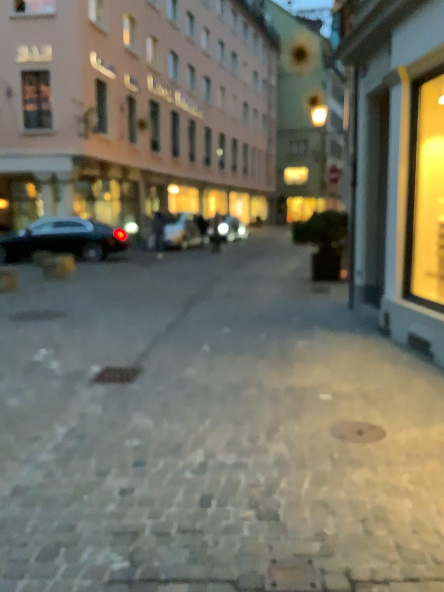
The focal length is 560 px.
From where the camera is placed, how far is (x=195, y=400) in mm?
4131

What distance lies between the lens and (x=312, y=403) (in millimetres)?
3969

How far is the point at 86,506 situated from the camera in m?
2.62

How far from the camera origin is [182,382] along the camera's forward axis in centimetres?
461

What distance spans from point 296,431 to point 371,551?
4.16 feet

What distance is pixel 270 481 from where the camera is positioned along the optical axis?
280 centimetres

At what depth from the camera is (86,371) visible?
4.93 metres

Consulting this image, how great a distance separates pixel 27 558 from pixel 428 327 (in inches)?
151

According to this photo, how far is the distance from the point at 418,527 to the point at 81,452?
1.86 metres

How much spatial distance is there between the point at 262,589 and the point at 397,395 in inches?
94.1

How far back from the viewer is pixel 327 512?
2.49 m

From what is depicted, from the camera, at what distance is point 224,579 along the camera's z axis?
206 centimetres

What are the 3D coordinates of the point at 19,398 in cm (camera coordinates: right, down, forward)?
(-151, 76, 423)

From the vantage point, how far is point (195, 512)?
8.30 ft

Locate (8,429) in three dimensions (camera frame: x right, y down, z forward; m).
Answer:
(-1.36, 0.85, 3.63)

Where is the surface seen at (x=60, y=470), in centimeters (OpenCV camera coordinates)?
(-86, 93, 302)
